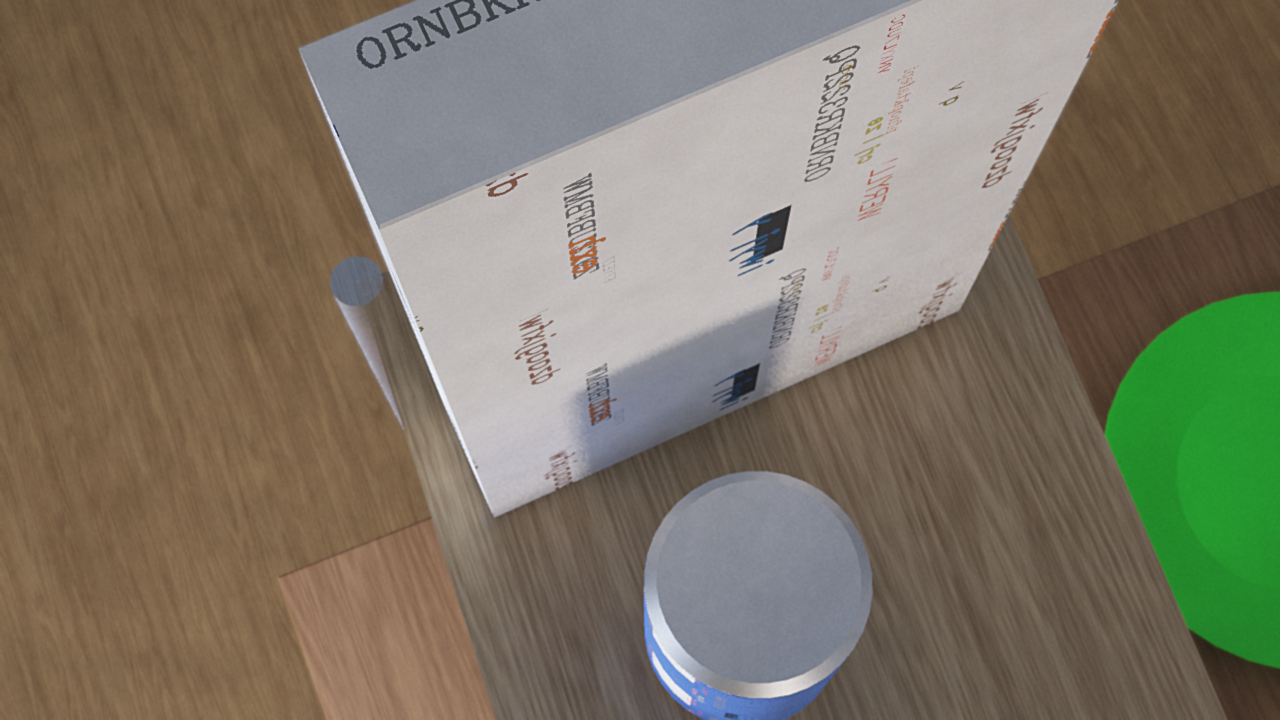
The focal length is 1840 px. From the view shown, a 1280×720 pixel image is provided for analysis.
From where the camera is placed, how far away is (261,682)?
2.078 metres

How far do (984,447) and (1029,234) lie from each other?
5.118 feet

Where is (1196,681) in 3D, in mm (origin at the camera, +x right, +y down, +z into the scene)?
(209, 121, 689)

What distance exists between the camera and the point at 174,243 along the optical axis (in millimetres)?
2230

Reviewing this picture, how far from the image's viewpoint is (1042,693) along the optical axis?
688 mm

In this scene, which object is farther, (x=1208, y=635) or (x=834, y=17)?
(x=1208, y=635)

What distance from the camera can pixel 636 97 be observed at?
0.416m

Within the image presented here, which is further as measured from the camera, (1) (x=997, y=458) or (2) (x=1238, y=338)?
(2) (x=1238, y=338)

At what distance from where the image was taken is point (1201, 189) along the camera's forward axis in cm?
224.2

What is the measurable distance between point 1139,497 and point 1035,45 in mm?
820

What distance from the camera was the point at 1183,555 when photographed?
1.244 metres

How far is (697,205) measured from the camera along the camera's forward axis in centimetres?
48.5

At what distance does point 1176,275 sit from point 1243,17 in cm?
112.8

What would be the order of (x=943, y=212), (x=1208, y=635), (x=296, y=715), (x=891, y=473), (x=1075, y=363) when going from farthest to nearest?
1. (x=296, y=715)
2. (x=1075, y=363)
3. (x=1208, y=635)
4. (x=891, y=473)
5. (x=943, y=212)

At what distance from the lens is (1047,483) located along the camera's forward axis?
71.1cm

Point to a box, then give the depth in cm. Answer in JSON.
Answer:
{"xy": [680, 196], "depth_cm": 47.3}

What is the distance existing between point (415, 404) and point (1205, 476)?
2.382ft

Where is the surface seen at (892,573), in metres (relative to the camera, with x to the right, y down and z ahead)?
(0.097, 0.082, 0.702)
